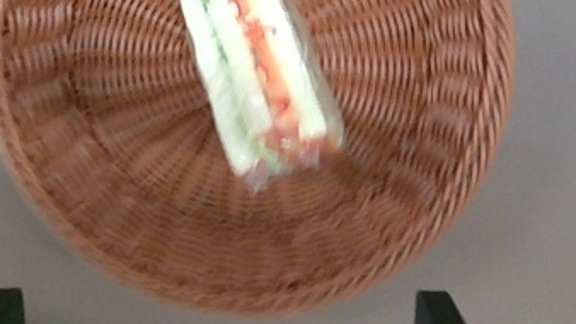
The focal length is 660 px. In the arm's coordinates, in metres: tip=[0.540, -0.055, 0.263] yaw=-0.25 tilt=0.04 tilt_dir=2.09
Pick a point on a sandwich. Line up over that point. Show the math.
Sandwich: at (258, 53)
Where the gripper would land: (253, 169)
Offset right in the image ~ 0.001 m
Offset up in the image ~ 0.049 m
Image right, in the arm's axes = (cos(yaw), sin(yaw)) = (cos(-0.25), sin(-0.25)) = (0.969, -0.247)
Image up, in the arm's axes = (-sin(yaw), cos(yaw)) = (0.247, 0.969)
Move = offset right * image right + offset up * image up = 0.001 * (0.969, -0.247) + 0.049 * (0.247, 0.969) = (0.013, 0.047) m
Goal = tip + move = (0.540, -0.055) + (0.013, 0.047) = (0.553, -0.008) m
Distance to move = sqrt(0.013**2 + 0.047**2) = 0.049 m
Lined up already (within 0.02 m)? 0.049 >= 0.02, so no
